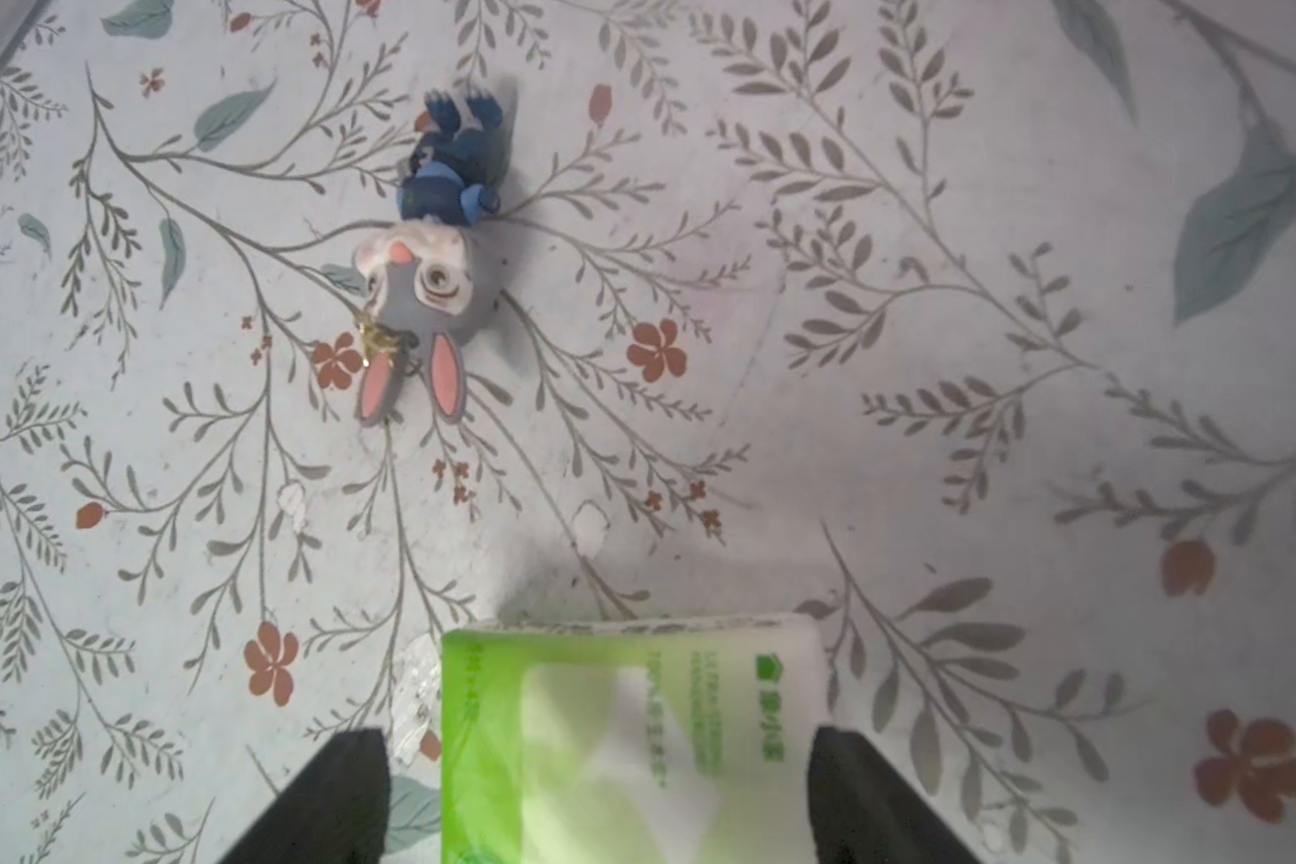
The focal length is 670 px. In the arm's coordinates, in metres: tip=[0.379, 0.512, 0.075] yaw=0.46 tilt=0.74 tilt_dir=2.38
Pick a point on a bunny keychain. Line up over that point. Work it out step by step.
Bunny keychain: pixel (424, 266)
Going straight down, the gripper lands at: (637, 737)
Offset right in the image ≈ -0.047 m
Offset up in the image ≈ 0.087 m
Image right, in the arm's axes = (cos(yaw), sin(yaw)) = (cos(0.46), sin(0.46)) = (0.896, 0.444)
Image up, in the arm's axes = (-sin(yaw), cos(yaw)) = (-0.444, 0.896)
Move = offset right × image right + offset up × image up = -0.047 × (0.896, 0.444) + 0.087 × (-0.444, 0.896) = (-0.081, 0.057) m
Goal = tip + move = (0.379, 0.512) + (-0.081, 0.057) = (0.298, 0.569) m
Length of the move = √((-0.081)² + 0.057²) = 0.099 m
Already lined up (within 0.02 m)? 0.099 ≥ 0.02, so no
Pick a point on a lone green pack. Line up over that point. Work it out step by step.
Lone green pack: pixel (632, 791)
Going straight down, the gripper lands at: (637, 737)
Offset right in the image ≈ -0.002 m
Offset up in the image ≈ -0.008 m
Image right, in the arm's axes = (cos(yaw), sin(yaw)) = (cos(0.46), sin(0.46)) = (0.896, 0.444)
Image up, in the arm's axes = (-sin(yaw), cos(yaw)) = (-0.444, 0.896)
Move = offset right × image right + offset up × image up = -0.002 × (0.896, 0.444) + (-0.008) × (-0.444, 0.896) = (0.002, -0.008) m
Goal = tip + move = (0.379, 0.512) + (0.002, -0.008) = (0.381, 0.504) m
Length of the move = √(0.002² + (-0.008)²) = 0.008 m
Already lined up (within 0.02 m)? 0.008 < 0.02, so yes
